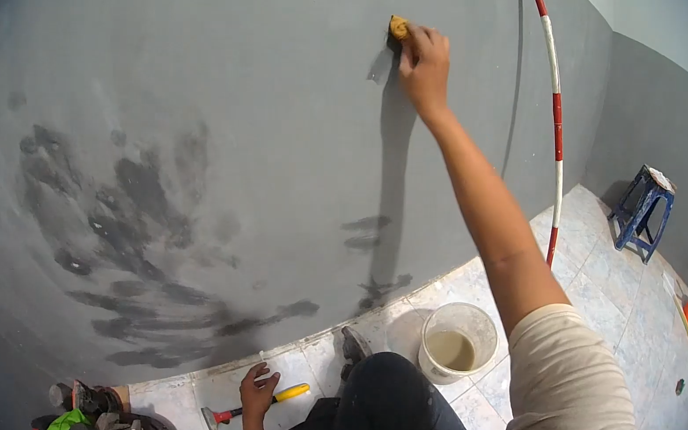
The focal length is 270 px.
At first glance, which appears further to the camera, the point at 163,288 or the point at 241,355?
the point at 241,355

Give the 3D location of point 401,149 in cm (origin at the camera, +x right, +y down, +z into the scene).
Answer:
(11.5, -13.1, 52.1)

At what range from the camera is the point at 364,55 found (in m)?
0.37

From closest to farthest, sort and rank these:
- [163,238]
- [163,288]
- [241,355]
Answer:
[163,238], [163,288], [241,355]

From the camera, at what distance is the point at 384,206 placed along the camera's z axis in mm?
594

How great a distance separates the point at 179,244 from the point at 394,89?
1.560 ft

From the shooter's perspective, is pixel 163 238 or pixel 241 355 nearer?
pixel 163 238

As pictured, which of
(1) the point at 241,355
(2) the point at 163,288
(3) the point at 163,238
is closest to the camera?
(3) the point at 163,238

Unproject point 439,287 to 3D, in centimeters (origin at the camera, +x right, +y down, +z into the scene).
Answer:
(34.4, 26.3, 91.0)

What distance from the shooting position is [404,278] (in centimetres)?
83.0

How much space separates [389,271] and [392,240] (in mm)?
129

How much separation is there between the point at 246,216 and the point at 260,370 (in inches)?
15.94

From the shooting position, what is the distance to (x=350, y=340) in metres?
0.67

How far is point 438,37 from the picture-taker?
0.33 metres

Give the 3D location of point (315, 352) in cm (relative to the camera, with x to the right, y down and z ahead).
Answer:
(-8.7, 42.4, 75.2)

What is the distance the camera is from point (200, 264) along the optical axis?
470mm

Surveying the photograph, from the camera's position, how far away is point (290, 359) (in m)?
0.73

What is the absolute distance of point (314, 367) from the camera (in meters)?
0.71

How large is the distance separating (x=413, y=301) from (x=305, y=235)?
525 millimetres

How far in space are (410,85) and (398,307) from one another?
2.324ft

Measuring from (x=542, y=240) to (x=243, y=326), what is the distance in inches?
51.61

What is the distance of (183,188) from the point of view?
377 mm

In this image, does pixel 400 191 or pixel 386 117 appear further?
pixel 400 191
